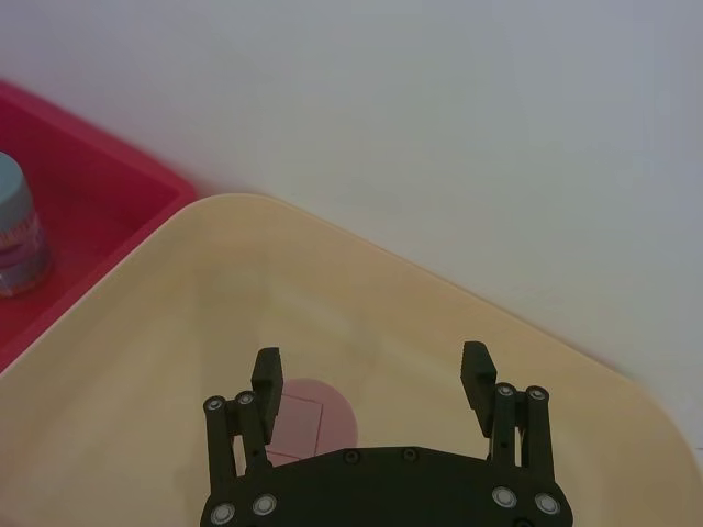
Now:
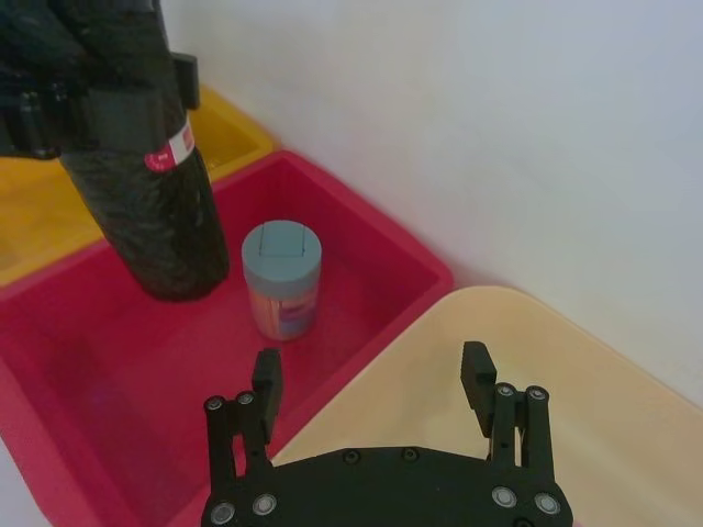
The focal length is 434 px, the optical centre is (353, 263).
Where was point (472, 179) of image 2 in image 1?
[188, 80]
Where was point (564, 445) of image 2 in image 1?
[332, 331]
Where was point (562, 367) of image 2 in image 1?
[314, 258]
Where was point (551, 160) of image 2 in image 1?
[251, 47]
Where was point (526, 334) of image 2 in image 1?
[277, 234]
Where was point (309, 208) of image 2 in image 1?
[18, 139]
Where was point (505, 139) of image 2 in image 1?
[205, 29]
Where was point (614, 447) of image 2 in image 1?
[372, 320]
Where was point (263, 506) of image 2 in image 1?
on the gripper
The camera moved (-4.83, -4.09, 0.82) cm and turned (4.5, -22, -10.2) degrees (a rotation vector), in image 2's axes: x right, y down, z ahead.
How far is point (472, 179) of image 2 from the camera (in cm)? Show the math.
Same point in image 1: (188, 80)
Lens distortion: small
Corrected for the turn = (188, 80) rotated by (-4.5, 22, 10.2) degrees = (392, 118)
Disparity in x = 392 - 472 = -80 px
Pixels from centre = 392 - 353 = 39 px
Depth = (focal length · move right - pixels from centre · move ahead) / disparity = (434 · (-4.83) - 39 · 0.82) / (-80) = (-2096.22 - 31.98) / (-80) = -2128.2 / (-80) = 26.6 cm
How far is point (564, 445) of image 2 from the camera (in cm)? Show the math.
Same point in image 1: (332, 331)
Lens distortion: small
Corrected for the turn = (332, 331) rotated by (-4.5, 22, 10.2) degrees = (488, 382)
Disparity in x = 488 - 564 = -76 px
Pixels from centre = 488 - 353 = 135 px
Depth = (focal length · move right - pixels from centre · move ahead) / disparity = (434 · (-4.83) - 135 · 0.82) / (-76) = (-2096.22 - 110.7) / (-76) = -2206.92 / (-76) = 29.0 cm
